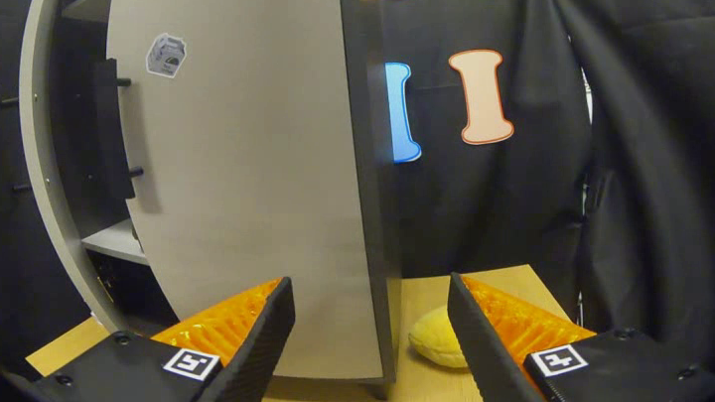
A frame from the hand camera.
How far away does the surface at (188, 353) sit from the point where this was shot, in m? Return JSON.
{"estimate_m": 0.079}
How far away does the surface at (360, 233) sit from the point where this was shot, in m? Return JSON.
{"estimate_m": 0.297}
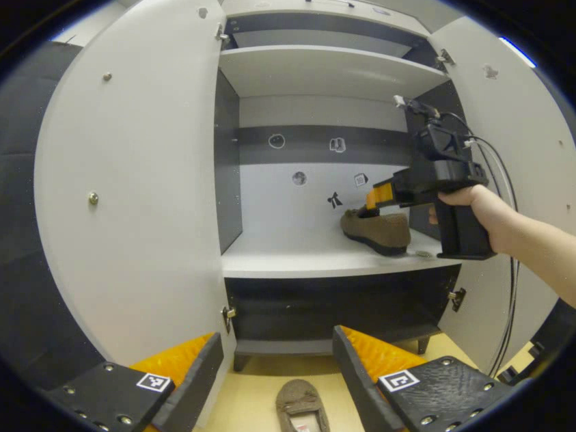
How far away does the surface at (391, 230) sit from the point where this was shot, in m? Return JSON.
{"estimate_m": 0.364}
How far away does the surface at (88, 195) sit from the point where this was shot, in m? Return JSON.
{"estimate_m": 0.089}
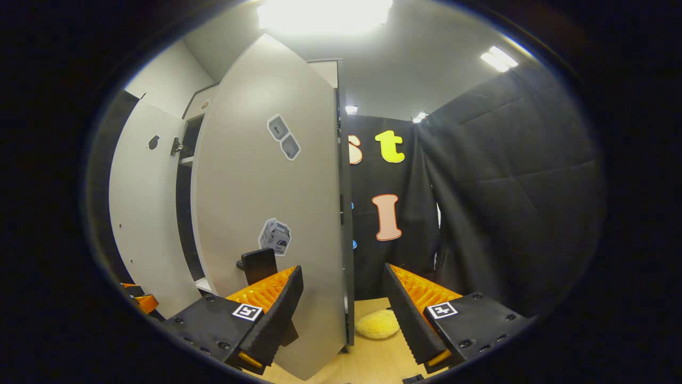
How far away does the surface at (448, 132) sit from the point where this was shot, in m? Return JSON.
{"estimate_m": 0.804}
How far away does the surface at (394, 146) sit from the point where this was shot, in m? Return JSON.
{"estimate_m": 1.082}
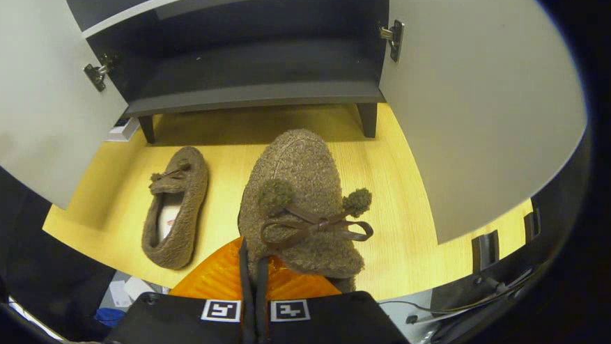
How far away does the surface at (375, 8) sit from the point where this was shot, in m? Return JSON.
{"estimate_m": 0.225}
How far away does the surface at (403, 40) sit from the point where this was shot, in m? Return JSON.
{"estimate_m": 0.198}
